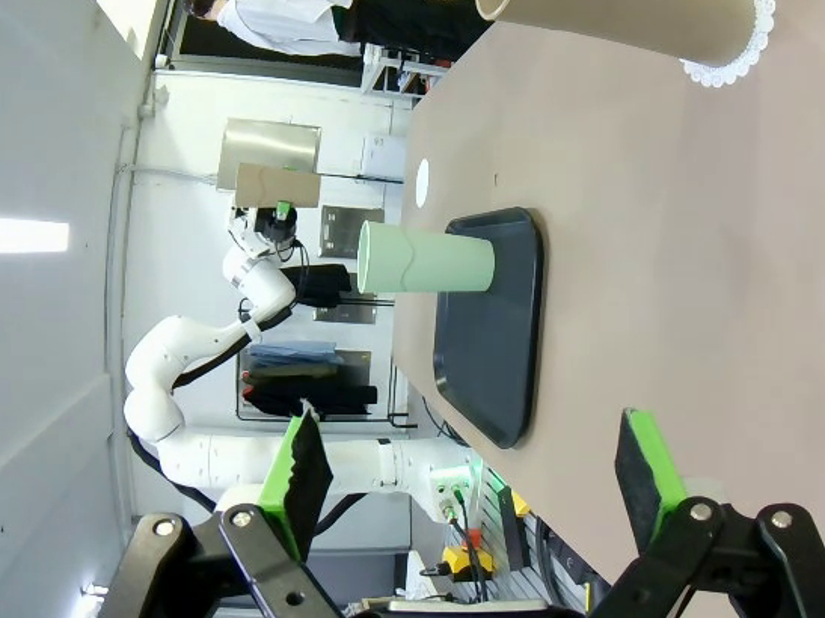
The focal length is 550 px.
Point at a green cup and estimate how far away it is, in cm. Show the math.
Position in the image: (401, 260)
Endpoints: (426, 232), (426, 291)
Size in pixels = 291 - 232 = 59 px
Real size ~ 7.0 cm
Depth = focal length * real size / size in pixels = 550 * 7.0 / 59 = 65.3 cm
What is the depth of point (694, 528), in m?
0.09
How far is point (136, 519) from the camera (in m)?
3.64
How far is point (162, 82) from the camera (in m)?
3.88
